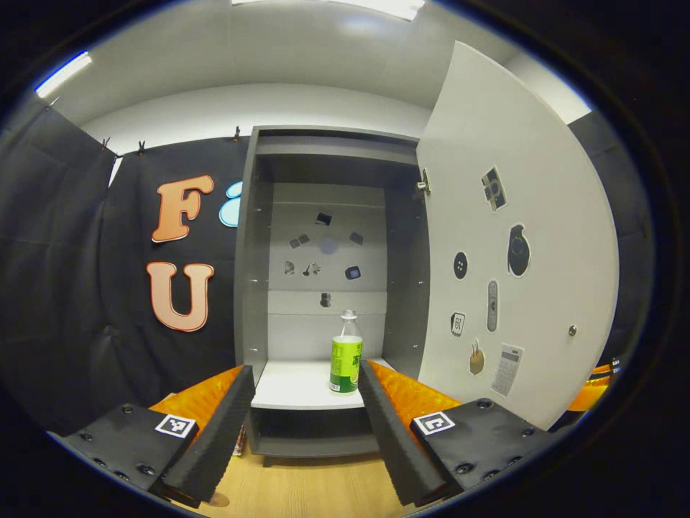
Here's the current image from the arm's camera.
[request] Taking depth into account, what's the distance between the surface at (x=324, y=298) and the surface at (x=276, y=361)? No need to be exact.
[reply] 10 inches or so.
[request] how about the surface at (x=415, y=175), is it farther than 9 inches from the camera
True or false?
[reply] true
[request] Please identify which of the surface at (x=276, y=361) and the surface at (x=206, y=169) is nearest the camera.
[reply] The surface at (x=276, y=361).
